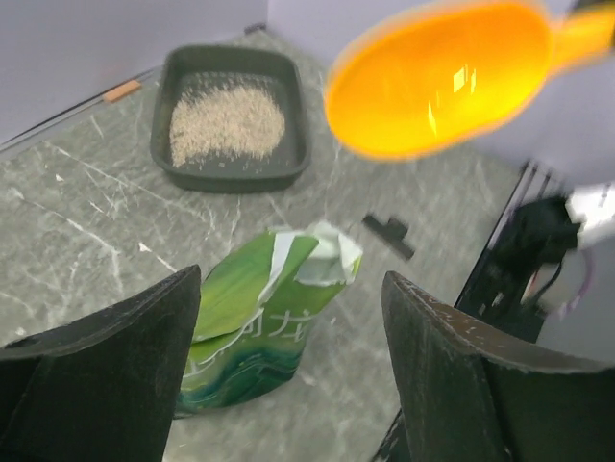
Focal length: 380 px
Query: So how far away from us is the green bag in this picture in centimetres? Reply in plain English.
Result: It's roughly 22.6 centimeters from the lens.
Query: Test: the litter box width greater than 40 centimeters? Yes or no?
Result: No.
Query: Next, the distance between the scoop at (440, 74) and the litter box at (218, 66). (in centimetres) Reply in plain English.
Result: Estimated: 70.3 centimeters.
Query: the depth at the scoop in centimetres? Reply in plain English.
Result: 18.2 centimeters.
